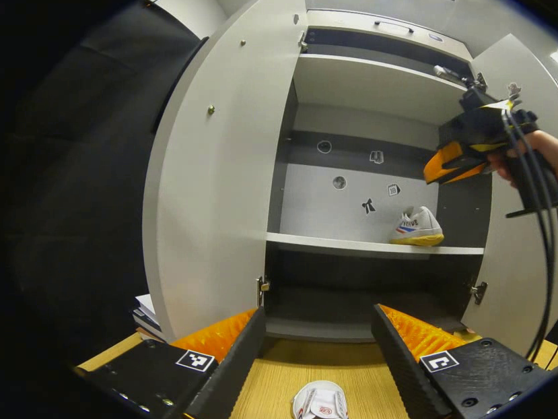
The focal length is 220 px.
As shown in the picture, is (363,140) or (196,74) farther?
(363,140)

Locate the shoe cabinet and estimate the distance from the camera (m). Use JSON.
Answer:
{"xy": [369, 173], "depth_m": 0.543}

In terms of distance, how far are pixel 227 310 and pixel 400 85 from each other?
2.040 ft

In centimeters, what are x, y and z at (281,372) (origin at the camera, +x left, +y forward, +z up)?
(2.2, 33.1, -38.3)

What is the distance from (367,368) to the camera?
0.322 meters

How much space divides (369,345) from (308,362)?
0.173m

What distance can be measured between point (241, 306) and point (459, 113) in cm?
73.6

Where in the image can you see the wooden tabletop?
(274, 389)

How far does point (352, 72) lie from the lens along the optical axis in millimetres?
397

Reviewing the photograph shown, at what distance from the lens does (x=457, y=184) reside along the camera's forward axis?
1.365ft

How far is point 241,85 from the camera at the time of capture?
186 mm

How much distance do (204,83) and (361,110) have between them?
1.843ft

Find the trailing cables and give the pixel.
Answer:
(546, 240)

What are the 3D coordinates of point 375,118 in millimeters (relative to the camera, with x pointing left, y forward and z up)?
(-272, 540, 315)

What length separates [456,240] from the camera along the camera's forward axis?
394mm

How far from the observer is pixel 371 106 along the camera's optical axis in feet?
1.734

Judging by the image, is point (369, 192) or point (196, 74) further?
point (369, 192)

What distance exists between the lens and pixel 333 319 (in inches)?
14.99

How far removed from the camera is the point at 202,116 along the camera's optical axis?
0.464 ft

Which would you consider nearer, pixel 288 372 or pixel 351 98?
pixel 288 372
